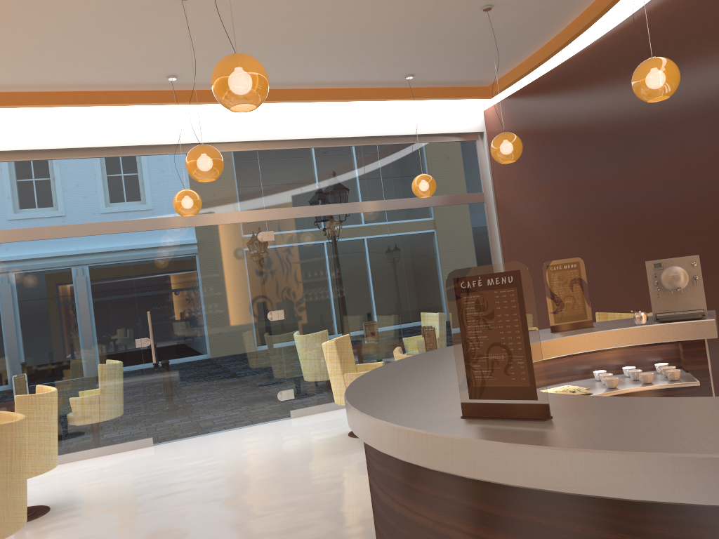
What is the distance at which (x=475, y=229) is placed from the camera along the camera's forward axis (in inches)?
348

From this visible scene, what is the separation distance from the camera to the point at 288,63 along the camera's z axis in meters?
6.70

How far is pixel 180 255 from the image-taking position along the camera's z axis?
294 inches

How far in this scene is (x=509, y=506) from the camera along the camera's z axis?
150 centimetres

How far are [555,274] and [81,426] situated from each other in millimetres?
5675

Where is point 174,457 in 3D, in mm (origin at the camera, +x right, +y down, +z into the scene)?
(-1933, 1963, 6507)

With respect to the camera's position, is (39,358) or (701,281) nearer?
(701,281)

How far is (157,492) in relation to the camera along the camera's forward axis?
17.4 feet

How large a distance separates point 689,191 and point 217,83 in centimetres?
440

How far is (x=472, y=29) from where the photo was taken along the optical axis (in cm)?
643

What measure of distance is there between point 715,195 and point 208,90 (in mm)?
5320

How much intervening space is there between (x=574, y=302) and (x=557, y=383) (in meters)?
0.49

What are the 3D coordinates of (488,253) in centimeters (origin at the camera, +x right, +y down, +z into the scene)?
(184, -23, 889)

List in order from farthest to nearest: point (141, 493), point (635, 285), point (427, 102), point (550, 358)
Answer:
point (427, 102)
point (635, 285)
point (141, 493)
point (550, 358)

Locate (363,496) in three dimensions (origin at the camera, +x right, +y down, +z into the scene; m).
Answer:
(0.03, 1.65, 4.51)

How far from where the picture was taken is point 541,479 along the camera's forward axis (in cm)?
137

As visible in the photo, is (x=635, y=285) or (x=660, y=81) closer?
(x=660, y=81)

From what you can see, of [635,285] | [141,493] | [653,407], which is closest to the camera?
[653,407]

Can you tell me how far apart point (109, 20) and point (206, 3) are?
2.74ft

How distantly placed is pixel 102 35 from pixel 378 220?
407 cm

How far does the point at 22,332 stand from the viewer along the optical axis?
684cm

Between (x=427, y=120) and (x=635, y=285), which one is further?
(x=427, y=120)

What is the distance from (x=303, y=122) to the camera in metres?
8.01
